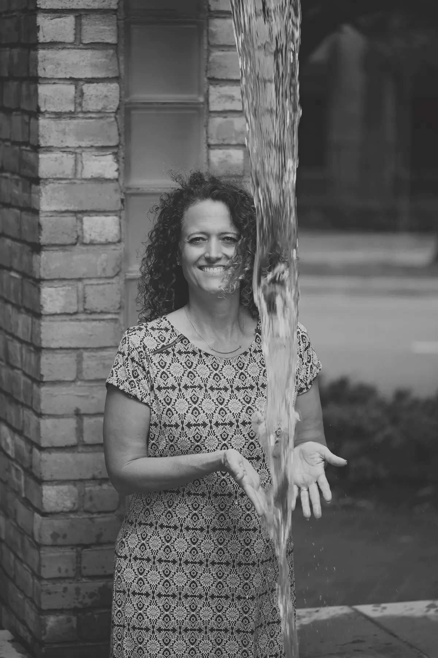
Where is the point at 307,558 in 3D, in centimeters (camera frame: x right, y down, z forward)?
(46, 120, 903)

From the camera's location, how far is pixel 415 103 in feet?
165

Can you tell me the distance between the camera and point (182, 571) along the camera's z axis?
4564mm

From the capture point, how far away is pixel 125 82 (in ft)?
19.7

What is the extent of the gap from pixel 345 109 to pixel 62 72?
4417 cm

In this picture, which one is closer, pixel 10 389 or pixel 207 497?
pixel 207 497

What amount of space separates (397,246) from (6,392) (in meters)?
32.2

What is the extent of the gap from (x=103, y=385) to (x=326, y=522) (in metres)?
4.12

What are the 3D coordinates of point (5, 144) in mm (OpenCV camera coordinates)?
(-797, -687, 6404)

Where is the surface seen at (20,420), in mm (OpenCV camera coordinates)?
(-728, 338, 6316)

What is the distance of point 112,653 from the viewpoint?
471 centimetres

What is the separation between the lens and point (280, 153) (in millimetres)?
5748

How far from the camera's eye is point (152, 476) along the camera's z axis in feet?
14.5

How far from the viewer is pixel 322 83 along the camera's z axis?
4950 centimetres

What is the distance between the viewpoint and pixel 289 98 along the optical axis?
19.5 ft

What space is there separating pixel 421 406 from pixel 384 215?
32.0 m

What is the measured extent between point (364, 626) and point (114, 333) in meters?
1.80

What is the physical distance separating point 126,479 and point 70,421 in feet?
5.03

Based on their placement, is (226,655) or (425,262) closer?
(226,655)

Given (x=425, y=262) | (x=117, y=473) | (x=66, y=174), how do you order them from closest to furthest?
(x=117, y=473) → (x=66, y=174) → (x=425, y=262)

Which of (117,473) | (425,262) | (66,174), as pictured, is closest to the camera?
(117,473)

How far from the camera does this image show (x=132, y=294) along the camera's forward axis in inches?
241

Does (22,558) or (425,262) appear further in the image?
(425,262)
